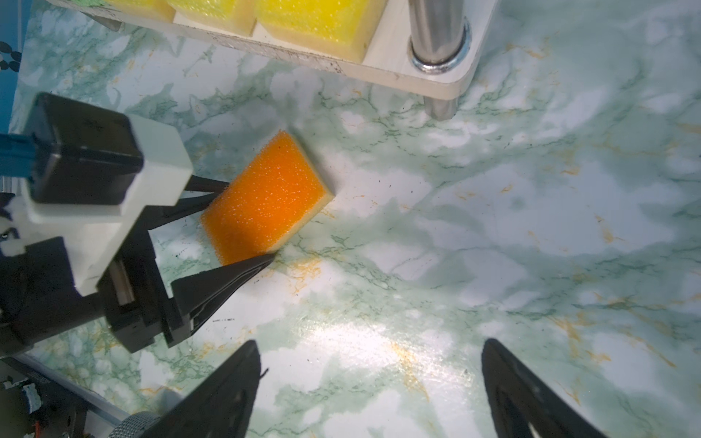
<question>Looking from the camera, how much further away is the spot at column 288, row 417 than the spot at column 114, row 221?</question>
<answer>Approximately 92 mm.</answer>
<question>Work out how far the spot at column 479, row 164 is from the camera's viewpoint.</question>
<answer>175 mm or so.</answer>
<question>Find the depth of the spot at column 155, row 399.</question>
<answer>Roughly 255 mm.</answer>
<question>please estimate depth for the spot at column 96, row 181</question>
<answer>99 mm or so.</answer>
